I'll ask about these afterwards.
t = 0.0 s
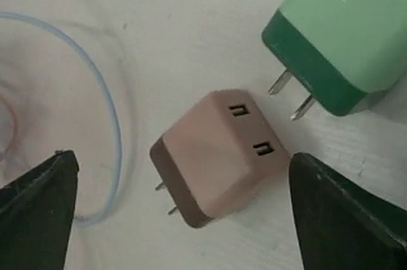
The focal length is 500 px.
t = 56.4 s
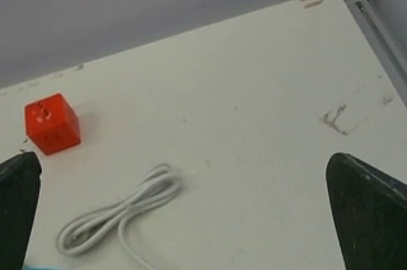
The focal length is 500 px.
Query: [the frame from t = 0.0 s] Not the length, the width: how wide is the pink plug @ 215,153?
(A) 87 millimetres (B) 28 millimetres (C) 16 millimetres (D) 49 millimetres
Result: D
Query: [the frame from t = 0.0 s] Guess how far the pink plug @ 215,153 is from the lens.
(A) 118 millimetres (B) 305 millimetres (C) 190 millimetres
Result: C
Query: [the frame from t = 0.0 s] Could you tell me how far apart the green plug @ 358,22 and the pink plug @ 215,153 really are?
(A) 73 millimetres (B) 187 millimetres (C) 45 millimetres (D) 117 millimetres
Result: A
